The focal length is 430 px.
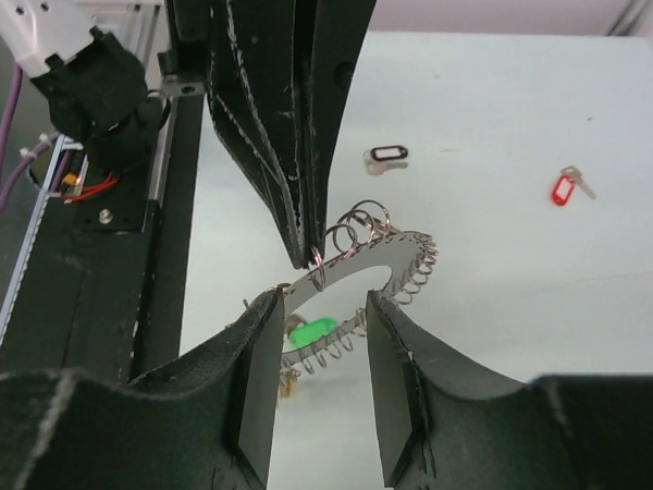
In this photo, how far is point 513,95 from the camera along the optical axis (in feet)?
1.978

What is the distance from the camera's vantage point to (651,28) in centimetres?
68.1

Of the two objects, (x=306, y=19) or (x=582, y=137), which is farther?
(x=582, y=137)

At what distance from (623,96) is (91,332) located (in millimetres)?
753

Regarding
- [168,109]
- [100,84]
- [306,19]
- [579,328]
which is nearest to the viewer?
[306,19]

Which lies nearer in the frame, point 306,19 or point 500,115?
point 306,19

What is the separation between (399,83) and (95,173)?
412 mm

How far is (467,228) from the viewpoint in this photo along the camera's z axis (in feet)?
1.592

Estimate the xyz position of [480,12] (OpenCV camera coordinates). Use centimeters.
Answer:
(25.3, -38.2, 69.7)

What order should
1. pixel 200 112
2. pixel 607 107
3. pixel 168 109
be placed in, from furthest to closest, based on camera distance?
pixel 607 107, pixel 200 112, pixel 168 109

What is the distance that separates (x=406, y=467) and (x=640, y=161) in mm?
638

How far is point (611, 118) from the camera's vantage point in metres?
0.593

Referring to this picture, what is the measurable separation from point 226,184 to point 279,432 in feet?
0.911

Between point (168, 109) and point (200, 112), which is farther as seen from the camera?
point (200, 112)

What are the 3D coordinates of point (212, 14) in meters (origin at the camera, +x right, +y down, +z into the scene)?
(-0.037, -0.074, 0.137)

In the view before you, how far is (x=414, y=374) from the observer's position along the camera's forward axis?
0.078 meters

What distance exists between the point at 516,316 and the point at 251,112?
0.380 metres

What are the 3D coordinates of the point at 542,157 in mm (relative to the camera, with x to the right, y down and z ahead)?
(280, -113, 547)

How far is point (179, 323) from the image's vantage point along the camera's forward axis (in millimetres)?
415

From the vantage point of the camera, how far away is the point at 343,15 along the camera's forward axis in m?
0.131

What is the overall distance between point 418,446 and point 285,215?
117mm

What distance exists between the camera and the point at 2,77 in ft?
1.834

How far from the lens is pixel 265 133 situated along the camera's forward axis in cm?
15.1
